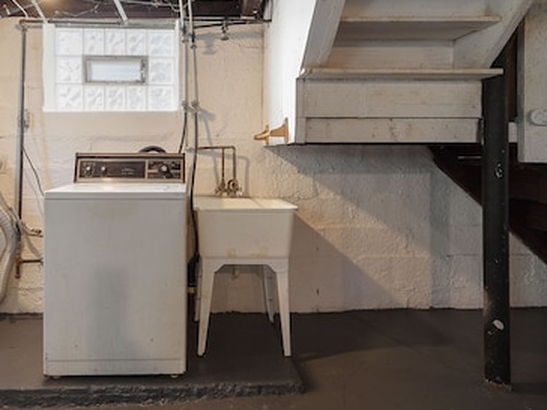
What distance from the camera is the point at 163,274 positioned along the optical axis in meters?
1.69

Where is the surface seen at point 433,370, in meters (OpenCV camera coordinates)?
(0.73, 0.77, 2.13)

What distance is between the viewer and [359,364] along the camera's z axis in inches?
84.1

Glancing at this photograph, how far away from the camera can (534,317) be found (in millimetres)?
2909

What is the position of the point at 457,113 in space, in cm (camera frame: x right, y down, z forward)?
(77, -41, 182)

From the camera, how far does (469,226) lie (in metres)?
2.86

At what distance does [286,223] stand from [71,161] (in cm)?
142

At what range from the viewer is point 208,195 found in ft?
7.93

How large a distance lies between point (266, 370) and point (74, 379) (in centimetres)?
86

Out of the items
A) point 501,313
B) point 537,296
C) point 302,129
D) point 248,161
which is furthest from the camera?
point 537,296

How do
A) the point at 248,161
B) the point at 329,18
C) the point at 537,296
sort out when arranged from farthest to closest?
1. the point at 537,296
2. the point at 248,161
3. the point at 329,18

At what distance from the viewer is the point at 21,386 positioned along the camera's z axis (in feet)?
5.18

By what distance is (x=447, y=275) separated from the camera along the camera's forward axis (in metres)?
2.88

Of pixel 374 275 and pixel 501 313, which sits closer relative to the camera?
pixel 501 313

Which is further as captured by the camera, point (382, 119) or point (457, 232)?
point (457, 232)

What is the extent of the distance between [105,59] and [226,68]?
813 millimetres

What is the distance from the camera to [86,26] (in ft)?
7.42

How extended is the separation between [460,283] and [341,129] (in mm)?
1704

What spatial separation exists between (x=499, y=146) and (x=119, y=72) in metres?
2.14

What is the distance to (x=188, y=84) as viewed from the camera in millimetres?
2386

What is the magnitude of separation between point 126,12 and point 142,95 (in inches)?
21.1

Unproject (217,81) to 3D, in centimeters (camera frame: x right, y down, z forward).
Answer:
(-38, -81, 244)

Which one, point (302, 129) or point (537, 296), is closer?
point (302, 129)
